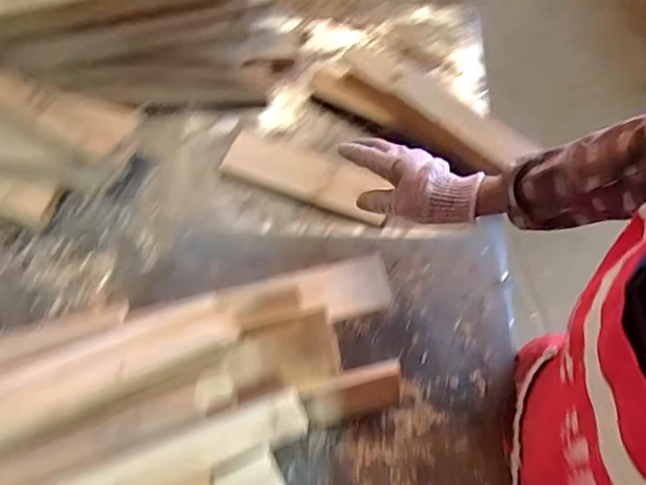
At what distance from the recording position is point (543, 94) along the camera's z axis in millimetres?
1701

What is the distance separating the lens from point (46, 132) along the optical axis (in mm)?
735

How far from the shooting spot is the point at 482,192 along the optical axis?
536mm

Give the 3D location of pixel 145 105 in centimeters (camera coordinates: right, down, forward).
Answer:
(-30.2, -23.2, 84.7)

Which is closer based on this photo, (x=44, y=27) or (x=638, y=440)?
(x=638, y=440)

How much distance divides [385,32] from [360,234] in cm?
40.6

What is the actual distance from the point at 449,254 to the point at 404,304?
0.107 m

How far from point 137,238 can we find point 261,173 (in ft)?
0.708

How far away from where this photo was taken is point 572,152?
1.626 ft

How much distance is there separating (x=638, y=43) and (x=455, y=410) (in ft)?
5.597

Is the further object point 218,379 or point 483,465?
point 483,465

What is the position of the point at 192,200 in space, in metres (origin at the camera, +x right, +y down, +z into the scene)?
(-0.202, -0.064, 0.765)

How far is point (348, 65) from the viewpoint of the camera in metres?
0.867

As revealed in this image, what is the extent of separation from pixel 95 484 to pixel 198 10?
2.318ft

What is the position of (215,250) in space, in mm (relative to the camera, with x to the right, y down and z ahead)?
(-163, 13, 744)

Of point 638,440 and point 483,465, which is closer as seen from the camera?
point 638,440

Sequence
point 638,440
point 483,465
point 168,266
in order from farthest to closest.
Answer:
1. point 168,266
2. point 483,465
3. point 638,440

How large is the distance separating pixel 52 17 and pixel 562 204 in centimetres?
84.1

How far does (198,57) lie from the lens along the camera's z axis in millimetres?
864

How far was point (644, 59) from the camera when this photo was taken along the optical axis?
69.64 inches

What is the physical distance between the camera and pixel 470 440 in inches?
23.87

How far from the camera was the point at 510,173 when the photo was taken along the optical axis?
1.708ft

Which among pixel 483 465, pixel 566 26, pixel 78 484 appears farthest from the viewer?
pixel 566 26
